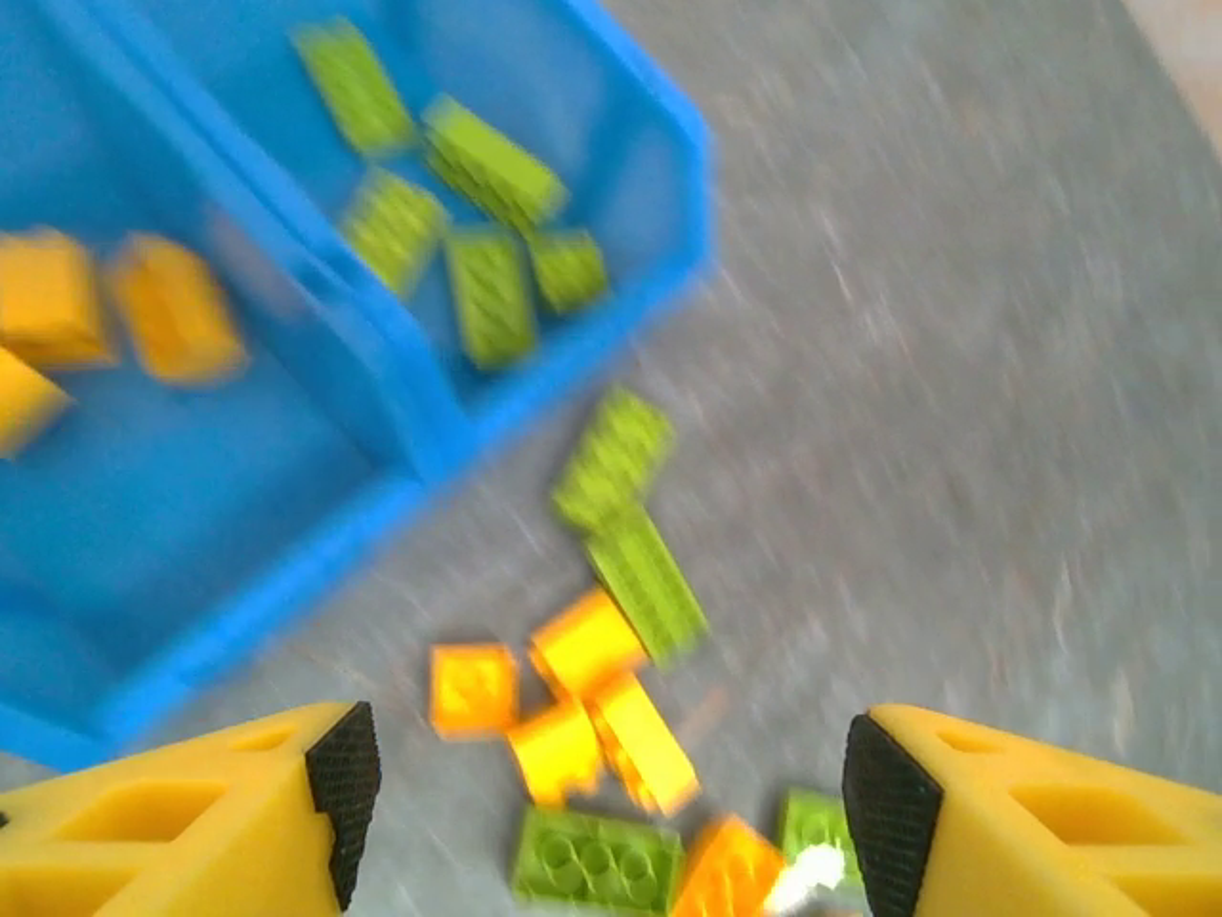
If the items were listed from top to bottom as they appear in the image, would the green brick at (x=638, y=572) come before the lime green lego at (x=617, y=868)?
yes
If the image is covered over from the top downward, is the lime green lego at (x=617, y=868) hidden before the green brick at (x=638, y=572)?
no
